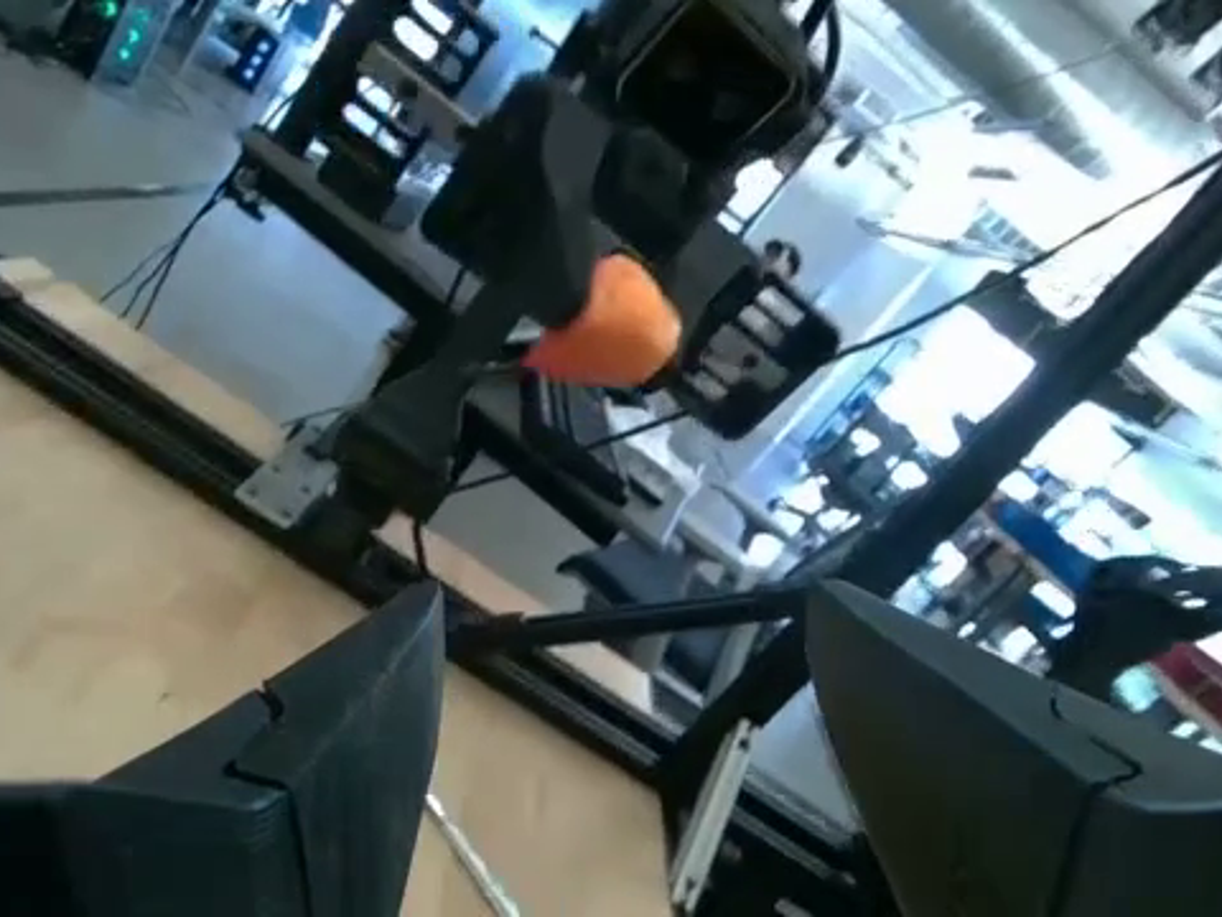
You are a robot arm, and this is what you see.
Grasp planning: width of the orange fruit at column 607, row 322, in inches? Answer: About 1.2 inches
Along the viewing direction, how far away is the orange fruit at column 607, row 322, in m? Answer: About 0.192 meters
